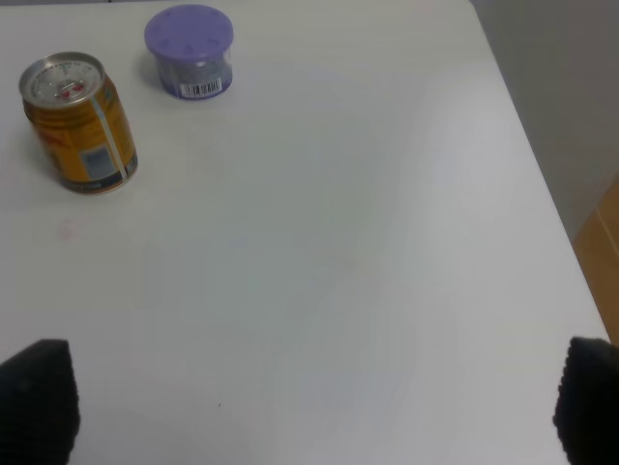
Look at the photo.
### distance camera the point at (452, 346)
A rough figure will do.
40 centimetres

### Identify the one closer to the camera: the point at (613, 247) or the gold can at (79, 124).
The gold can at (79, 124)

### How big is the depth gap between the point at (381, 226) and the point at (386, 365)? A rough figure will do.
7 centimetres

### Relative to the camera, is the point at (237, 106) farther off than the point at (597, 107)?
No

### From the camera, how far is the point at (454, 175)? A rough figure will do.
49 centimetres

